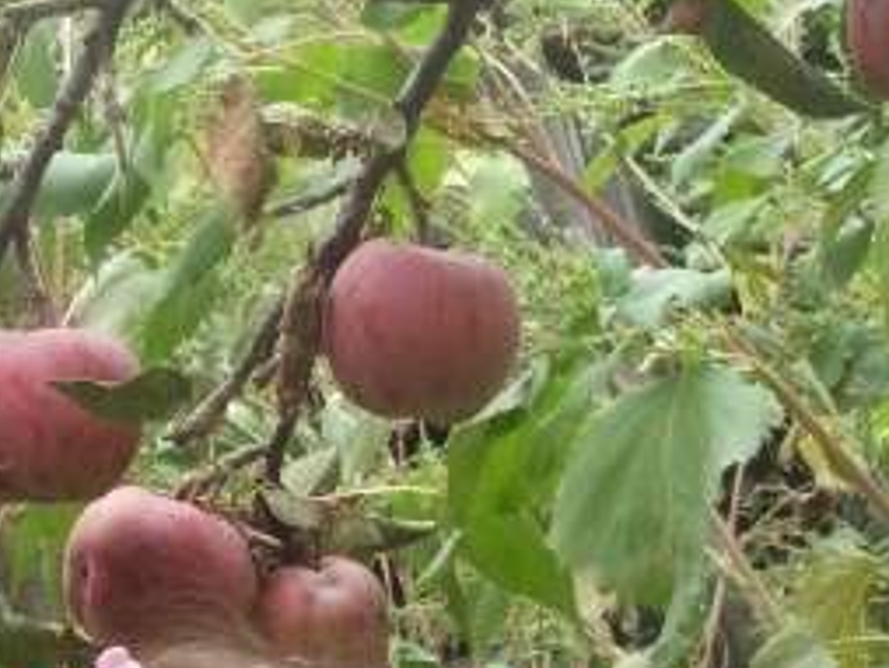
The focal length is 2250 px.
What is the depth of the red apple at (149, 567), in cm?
54.8
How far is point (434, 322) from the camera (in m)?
0.559
